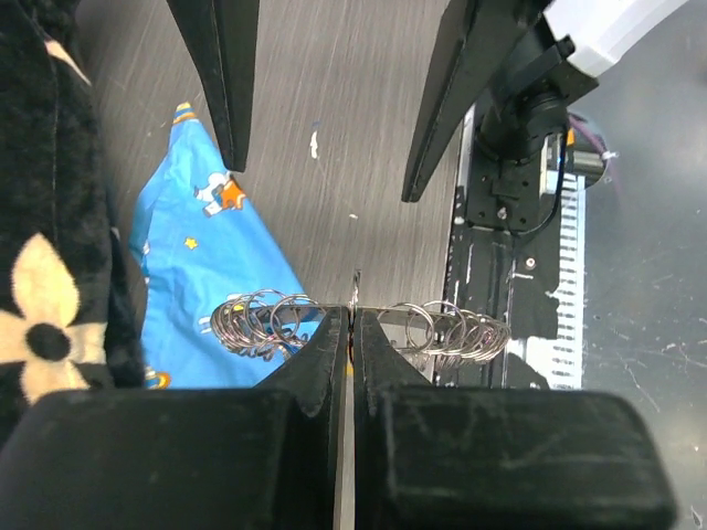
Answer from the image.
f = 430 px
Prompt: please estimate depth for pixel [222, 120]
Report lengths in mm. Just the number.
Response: 146

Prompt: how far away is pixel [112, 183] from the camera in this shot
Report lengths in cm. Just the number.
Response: 44.9

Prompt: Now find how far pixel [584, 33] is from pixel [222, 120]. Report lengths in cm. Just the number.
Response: 27.0

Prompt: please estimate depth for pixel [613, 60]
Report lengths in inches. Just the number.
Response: 11.8

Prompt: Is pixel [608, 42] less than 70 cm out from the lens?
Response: yes

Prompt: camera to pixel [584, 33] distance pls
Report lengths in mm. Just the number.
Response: 290

